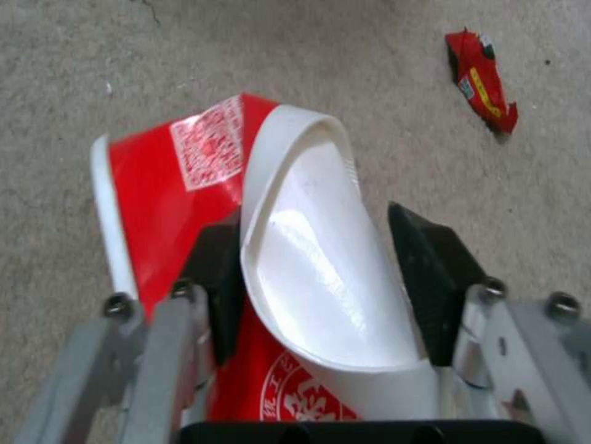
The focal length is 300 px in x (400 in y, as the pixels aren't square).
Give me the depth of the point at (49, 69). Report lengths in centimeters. 15.0
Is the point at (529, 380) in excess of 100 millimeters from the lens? no
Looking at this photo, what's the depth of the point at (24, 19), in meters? 0.154
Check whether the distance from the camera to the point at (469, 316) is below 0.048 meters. no
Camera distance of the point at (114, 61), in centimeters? 16.1
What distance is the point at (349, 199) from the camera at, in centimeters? 12.1
